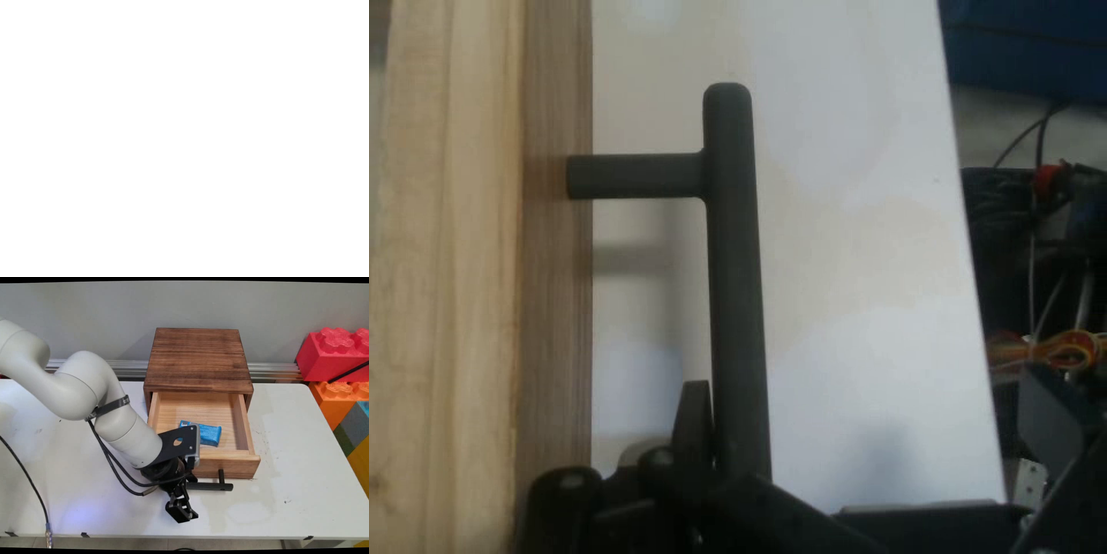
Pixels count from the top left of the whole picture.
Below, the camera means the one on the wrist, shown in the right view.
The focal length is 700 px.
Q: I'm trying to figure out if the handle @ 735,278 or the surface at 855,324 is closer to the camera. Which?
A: The handle @ 735,278
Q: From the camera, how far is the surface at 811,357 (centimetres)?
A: 26.8 centimetres
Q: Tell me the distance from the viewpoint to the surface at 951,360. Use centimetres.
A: 27.1 centimetres
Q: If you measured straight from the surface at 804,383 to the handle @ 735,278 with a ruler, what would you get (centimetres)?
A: 11.0 centimetres
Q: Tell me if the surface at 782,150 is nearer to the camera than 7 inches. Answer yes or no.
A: No
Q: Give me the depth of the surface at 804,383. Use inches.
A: 10.5 inches
